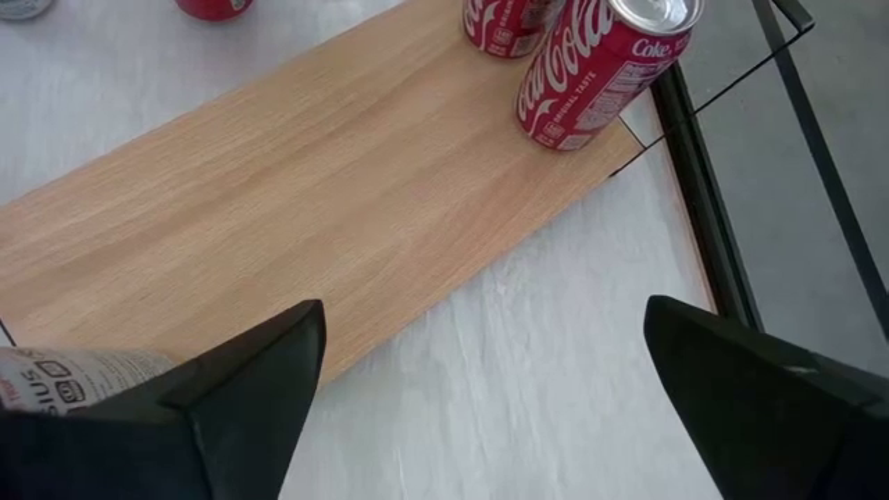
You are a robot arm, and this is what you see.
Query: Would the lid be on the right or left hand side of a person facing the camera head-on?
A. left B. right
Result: A.
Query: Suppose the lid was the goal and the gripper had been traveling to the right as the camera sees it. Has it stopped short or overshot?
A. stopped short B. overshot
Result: A.
